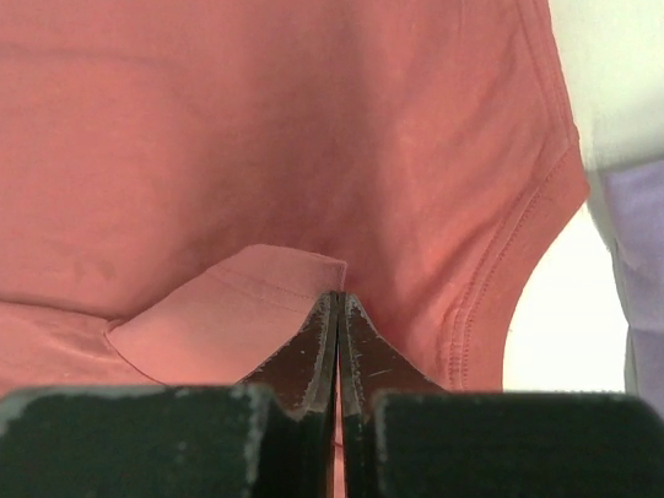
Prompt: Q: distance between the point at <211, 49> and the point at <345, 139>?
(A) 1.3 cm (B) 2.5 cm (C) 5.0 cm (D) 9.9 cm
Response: (D)

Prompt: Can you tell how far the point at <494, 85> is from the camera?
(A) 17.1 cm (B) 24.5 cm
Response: (B)

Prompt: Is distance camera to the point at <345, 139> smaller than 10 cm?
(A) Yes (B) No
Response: (B)

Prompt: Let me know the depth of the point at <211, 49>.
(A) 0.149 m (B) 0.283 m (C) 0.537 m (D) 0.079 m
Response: (B)

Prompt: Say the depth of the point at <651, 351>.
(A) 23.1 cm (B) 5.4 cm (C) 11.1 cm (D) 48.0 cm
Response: (A)

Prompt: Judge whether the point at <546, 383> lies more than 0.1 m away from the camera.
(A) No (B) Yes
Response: (B)

